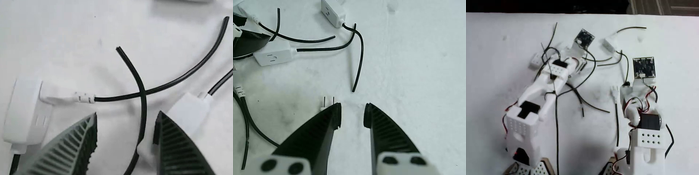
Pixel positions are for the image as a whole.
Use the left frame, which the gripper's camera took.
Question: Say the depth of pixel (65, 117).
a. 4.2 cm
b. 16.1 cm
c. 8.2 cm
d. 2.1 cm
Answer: b. 16.1 cm

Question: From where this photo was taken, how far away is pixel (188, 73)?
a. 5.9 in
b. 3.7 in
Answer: a. 5.9 in

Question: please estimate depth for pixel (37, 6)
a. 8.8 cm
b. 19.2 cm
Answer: b. 19.2 cm

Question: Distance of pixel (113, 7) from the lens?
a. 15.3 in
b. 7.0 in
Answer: b. 7.0 in

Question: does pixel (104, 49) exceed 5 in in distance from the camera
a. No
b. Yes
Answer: b. Yes

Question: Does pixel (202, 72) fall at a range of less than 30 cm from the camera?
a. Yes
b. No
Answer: a. Yes

